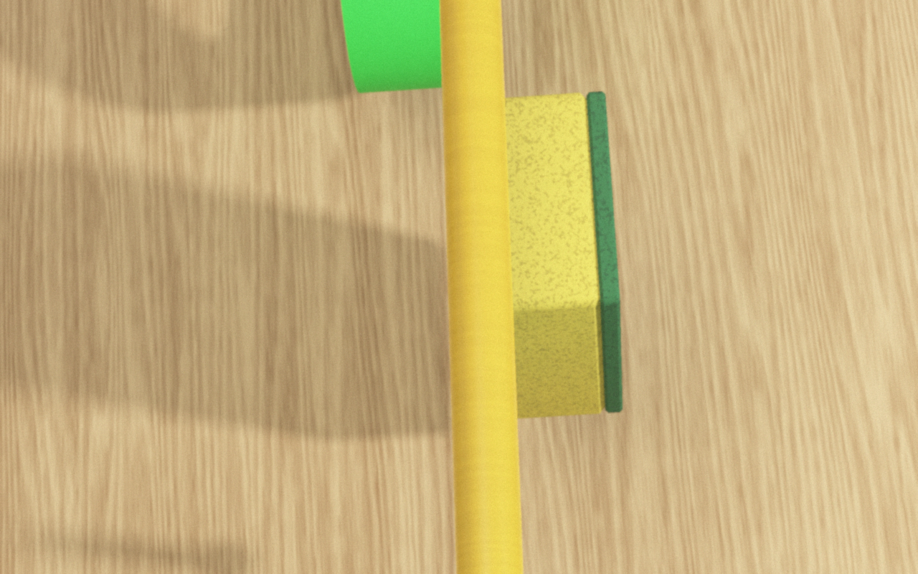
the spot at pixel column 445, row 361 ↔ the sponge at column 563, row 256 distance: 17.4 centimeters.
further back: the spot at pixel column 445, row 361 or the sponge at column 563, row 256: The spot at pixel column 445, row 361.
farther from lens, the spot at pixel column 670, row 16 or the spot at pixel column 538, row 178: The spot at pixel column 670, row 16.
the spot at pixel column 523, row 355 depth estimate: 79.9 centimeters.
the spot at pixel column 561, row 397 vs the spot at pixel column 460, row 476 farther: The spot at pixel column 561, row 397.
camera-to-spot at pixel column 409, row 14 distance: 85.5 centimeters.
